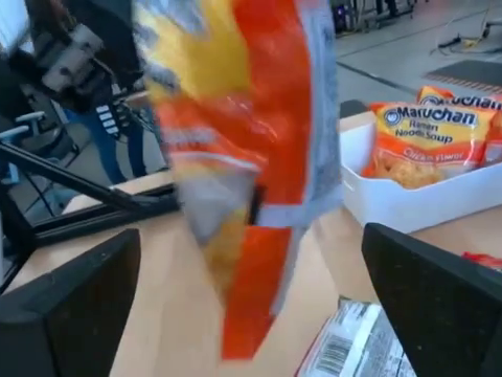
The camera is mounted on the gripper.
Prompt: gripper to the orange Maruchan packet at (235, 137) move?? left right up down fwd back
I need it in cm. Round it. Return JSON. Positive means right and up and forward.
Response: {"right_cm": -1, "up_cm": 4, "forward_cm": -1}

Prompt: From this vantage point, how far off is the white bin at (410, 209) (cm)? Round it. Return JSON.
Response: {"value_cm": 36}

Prompt: In which lateral direction, left or right, does the white bin sit relative to the gripper? Return JSON.
Response: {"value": "right"}

Prompt: Side offset from my fingertips to the orange-yellow packet at (431, 136) (cm)? Round it. Return JSON. Positive means right.
Response: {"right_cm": 22}

Prompt: Looking down the gripper's axis, how far ahead of the tips is the orange-yellow packet at (431, 136) (cm)? Round it. Return JSON.
Response: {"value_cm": 27}

